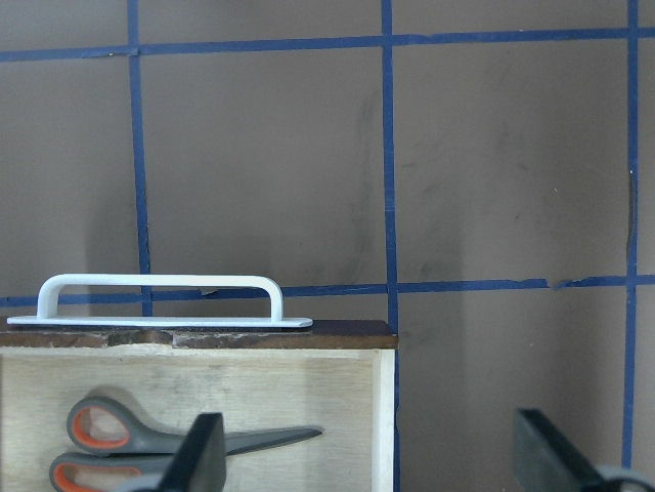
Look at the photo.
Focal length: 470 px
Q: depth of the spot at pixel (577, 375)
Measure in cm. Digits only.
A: 48.1
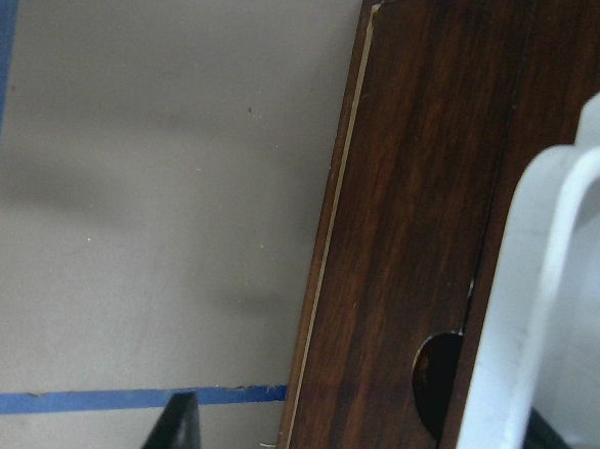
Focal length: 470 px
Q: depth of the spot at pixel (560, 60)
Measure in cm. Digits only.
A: 14.8
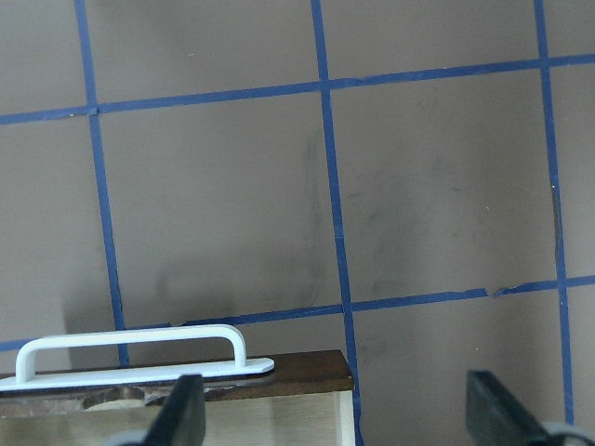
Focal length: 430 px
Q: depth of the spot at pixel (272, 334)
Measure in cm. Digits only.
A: 46.8
